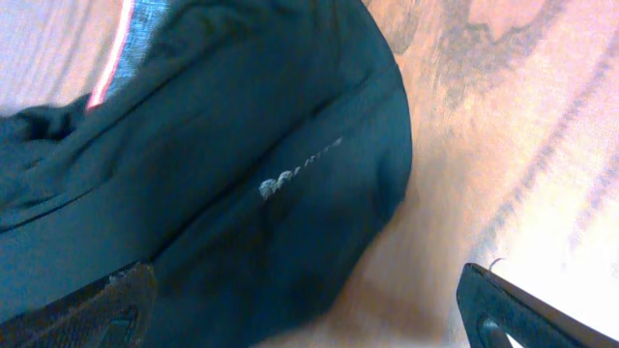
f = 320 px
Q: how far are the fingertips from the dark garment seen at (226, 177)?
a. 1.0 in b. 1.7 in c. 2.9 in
c

